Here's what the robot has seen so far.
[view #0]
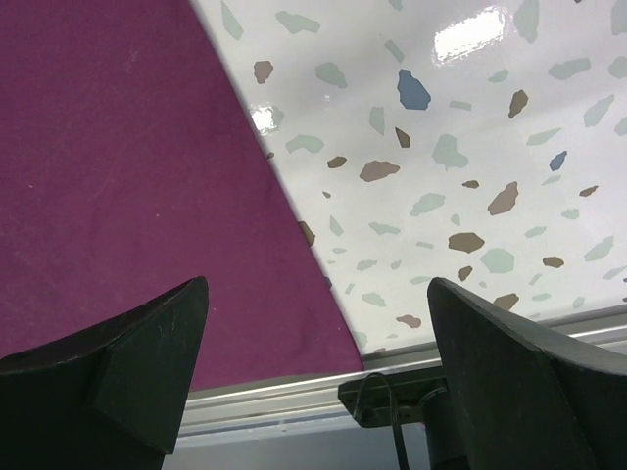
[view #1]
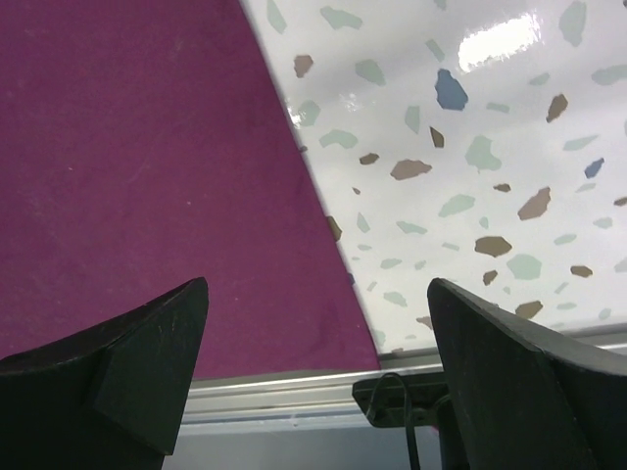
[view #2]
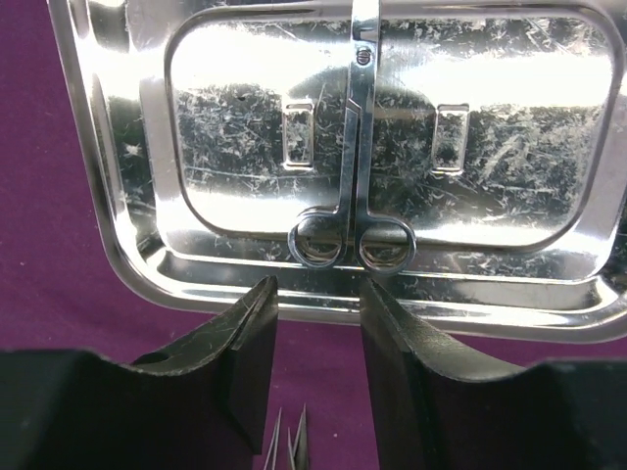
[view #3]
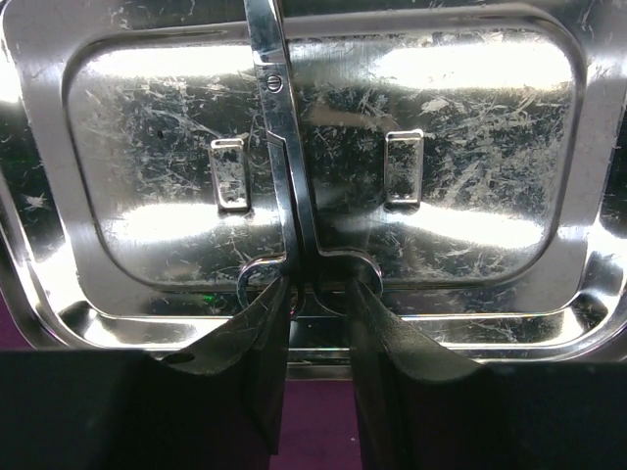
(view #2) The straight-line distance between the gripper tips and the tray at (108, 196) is 113 millimetres.
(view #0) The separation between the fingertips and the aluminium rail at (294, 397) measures 254 millimetres.
